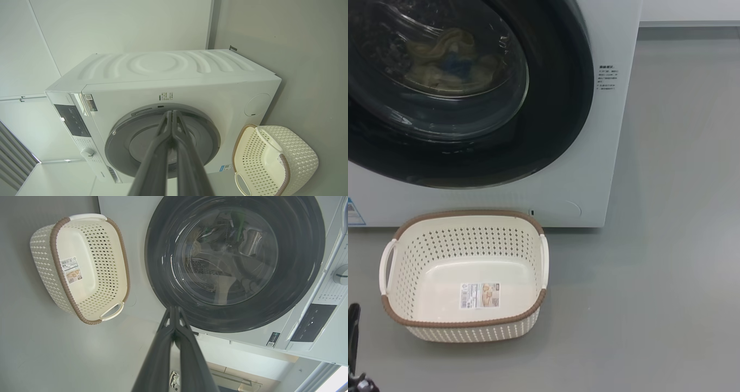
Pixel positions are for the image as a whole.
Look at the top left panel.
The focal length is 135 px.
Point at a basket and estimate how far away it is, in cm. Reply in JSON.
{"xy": [299, 157], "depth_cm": 37.6}
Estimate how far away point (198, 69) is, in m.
0.517
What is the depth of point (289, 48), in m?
0.469
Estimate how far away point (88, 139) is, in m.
0.508
